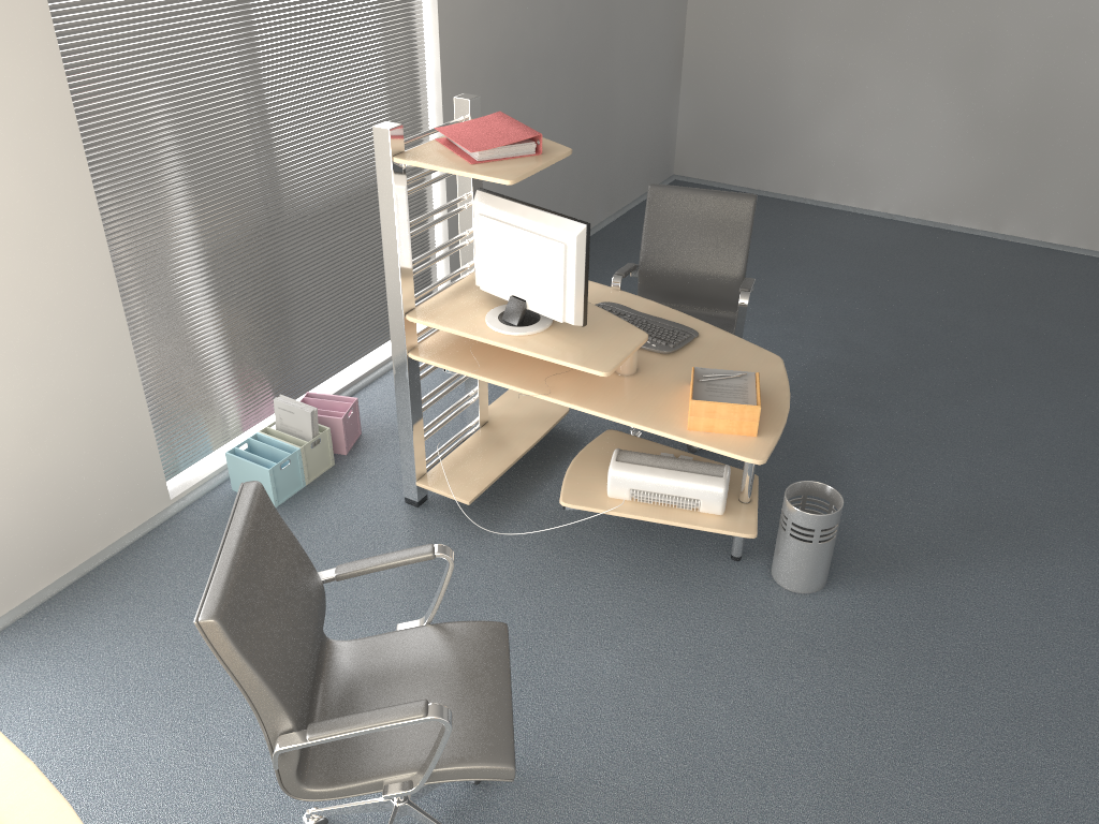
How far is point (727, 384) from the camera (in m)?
3.21
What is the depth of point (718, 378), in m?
3.27
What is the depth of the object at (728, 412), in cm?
323.4
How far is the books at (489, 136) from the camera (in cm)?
326.4
